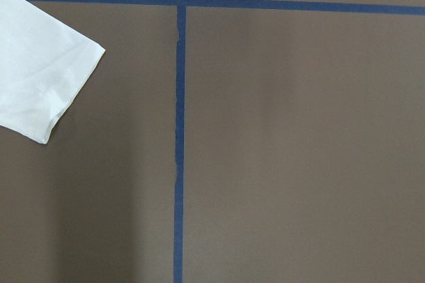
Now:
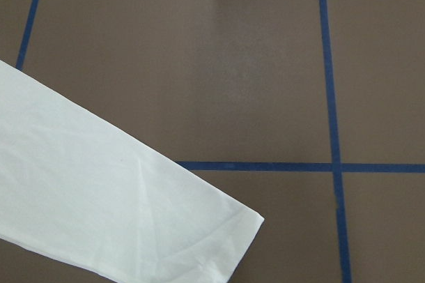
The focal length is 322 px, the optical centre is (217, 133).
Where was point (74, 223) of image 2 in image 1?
out of view
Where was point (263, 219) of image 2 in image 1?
[103, 50]
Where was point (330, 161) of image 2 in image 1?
out of view
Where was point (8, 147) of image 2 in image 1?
out of view
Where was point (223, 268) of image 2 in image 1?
[63, 95]
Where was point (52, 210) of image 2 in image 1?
out of view
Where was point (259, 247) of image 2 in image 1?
[100, 77]
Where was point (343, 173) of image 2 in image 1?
[187, 7]
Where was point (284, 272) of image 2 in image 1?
[123, 98]
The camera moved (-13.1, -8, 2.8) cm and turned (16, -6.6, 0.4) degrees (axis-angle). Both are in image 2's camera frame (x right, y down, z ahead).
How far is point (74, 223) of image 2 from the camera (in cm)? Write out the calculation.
Same point in image 1: out of view, so can't triangulate
Depth: about 35.7 cm
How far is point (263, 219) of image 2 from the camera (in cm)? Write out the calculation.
Same point in image 1: (103, 50)
Lens distortion: small
Without the rotation = (103, 50) rotated by (-16, 6.6, -0.4) degrees = (146, 144)
Shift in x = 146 - 263 = -117 px
Pixels from centre = 146 - 217 = -71 px
Depth = (focal length * move right - pixels from centre * move ahead) / shift = (322 * (-13.1) - (-71) * 2.8) / (-117) = (-4218.2 - (-198.8)) / (-117) = -4019.4 / (-117) = 34.4 cm
